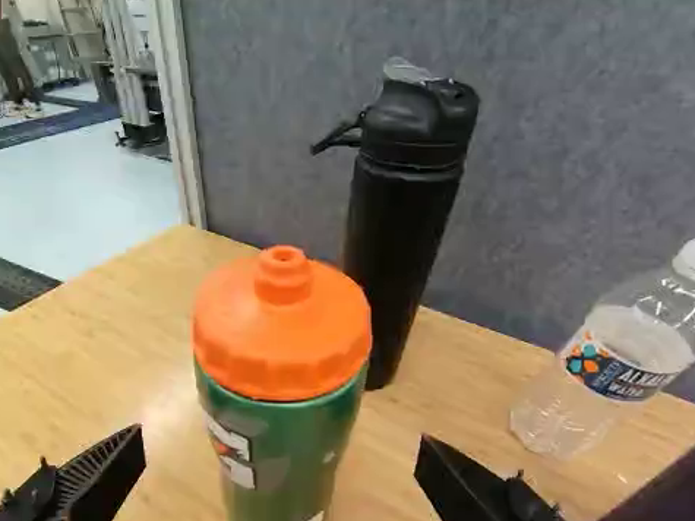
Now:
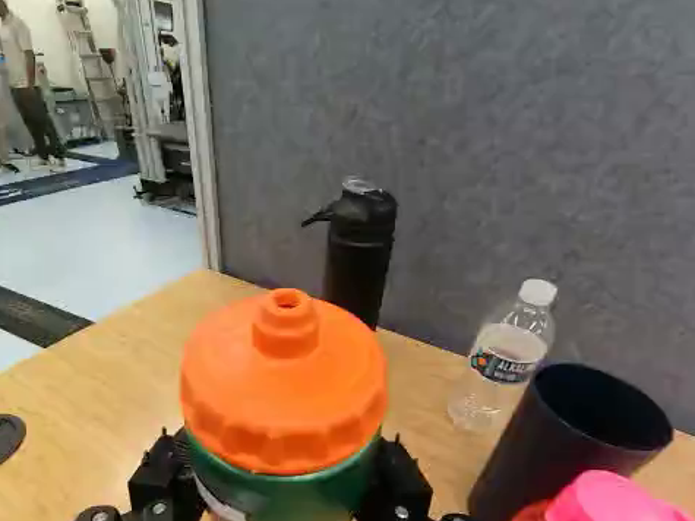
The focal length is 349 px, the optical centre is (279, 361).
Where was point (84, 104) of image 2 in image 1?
[60, 40]
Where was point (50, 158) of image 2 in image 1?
[25, 103]
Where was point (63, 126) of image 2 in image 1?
[38, 66]
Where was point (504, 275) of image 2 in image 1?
[593, 232]
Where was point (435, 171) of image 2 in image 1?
[509, 72]
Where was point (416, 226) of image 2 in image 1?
[471, 158]
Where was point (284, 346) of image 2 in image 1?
moved
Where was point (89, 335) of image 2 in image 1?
[30, 314]
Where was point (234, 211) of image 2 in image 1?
[218, 145]
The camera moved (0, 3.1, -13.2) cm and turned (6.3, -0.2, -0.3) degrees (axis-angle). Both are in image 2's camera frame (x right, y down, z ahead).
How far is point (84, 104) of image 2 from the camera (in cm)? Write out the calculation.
In image 1: (60, 40)
Lens distortion: too large to triangulate
Depth ≈ 562.8 cm
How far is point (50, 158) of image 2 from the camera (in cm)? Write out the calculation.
In image 1: (25, 103)
Lens distortion: small
With the camera's turn undone = (25, 103) rotated by (-6.3, 0.2, 0.3) degrees = (46, 157)
Shift in x = 46 − 50 = -4 px, too small to triangulate
Depth ≈ 466.4 cm
